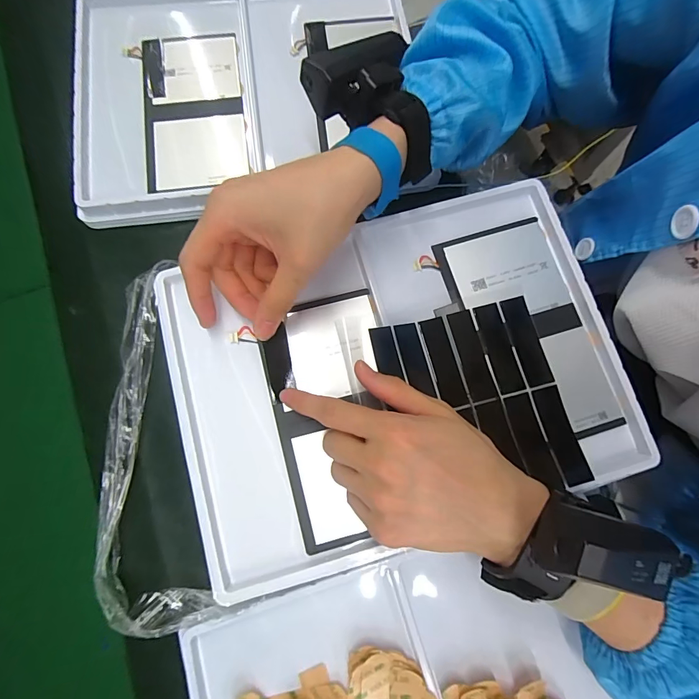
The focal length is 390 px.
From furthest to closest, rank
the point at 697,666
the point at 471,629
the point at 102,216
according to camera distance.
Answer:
the point at 102,216, the point at 471,629, the point at 697,666

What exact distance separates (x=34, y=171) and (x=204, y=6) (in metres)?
0.240

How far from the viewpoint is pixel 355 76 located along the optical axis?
246mm

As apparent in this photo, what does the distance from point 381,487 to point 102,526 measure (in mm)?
223

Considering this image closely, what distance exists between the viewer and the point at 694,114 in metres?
0.263

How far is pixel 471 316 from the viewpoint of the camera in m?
0.298

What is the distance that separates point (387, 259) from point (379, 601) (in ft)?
0.867

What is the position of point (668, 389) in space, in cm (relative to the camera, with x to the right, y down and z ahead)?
(24.7, 3.1, 29.9)

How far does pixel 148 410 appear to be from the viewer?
0.313 metres

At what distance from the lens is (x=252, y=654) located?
27.4 centimetres

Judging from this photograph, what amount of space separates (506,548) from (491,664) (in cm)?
11.9

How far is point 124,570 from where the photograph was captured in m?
0.286

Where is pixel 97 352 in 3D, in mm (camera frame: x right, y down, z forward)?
(-211, 3, 324)

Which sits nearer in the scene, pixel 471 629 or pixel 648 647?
pixel 648 647

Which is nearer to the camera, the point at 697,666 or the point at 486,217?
the point at 697,666

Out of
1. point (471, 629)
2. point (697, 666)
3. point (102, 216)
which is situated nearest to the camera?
point (697, 666)

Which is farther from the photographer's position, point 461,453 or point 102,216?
point 102,216

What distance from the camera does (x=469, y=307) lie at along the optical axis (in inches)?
11.82

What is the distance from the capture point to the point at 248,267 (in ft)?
0.947

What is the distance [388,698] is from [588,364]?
316 mm

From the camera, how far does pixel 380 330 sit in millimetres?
284

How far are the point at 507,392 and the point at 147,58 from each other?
0.452 metres

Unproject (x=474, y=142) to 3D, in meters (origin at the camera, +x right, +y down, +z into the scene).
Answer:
(0.099, -0.165, 0.307)
